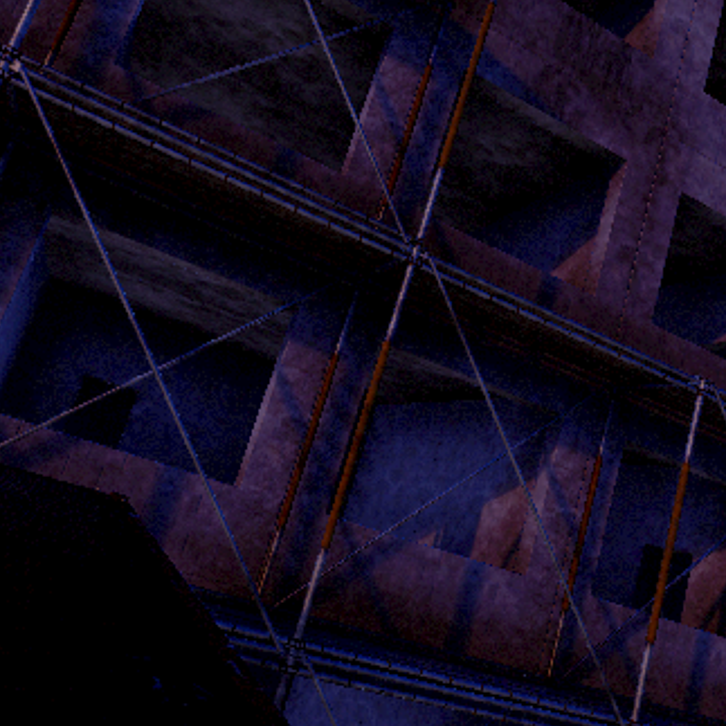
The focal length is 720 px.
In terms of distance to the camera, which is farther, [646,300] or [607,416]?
[646,300]

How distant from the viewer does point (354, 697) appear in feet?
43.7

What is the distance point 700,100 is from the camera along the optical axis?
1134 cm

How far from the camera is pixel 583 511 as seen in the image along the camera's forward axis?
9879mm

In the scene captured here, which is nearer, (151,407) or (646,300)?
(646,300)

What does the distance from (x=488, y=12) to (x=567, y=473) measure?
19.3 feet

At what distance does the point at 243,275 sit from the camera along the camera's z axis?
8.37 m

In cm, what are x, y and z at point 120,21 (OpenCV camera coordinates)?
(-273, -385, 806)

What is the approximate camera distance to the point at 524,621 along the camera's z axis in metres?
9.40

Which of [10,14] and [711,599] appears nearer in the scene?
[10,14]

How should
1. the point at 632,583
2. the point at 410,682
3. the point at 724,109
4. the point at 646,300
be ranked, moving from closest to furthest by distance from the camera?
the point at 410,682
the point at 646,300
the point at 724,109
the point at 632,583

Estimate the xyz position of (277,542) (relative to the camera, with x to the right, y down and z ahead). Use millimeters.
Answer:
(-937, 1990, 8010)

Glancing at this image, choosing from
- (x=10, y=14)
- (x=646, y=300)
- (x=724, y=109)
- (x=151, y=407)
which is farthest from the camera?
(x=151, y=407)

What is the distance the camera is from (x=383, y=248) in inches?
280

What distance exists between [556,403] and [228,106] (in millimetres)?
8547

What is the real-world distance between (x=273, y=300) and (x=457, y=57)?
14.0 ft

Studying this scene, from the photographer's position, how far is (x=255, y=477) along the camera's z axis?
8.23 meters

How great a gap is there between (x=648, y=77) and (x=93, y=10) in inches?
315

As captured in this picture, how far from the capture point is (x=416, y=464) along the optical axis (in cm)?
1434

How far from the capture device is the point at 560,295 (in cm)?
1002

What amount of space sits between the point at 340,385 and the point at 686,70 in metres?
7.73

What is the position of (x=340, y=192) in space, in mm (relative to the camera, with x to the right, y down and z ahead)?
(-269, -2125, 8904)

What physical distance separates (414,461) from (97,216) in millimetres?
8514
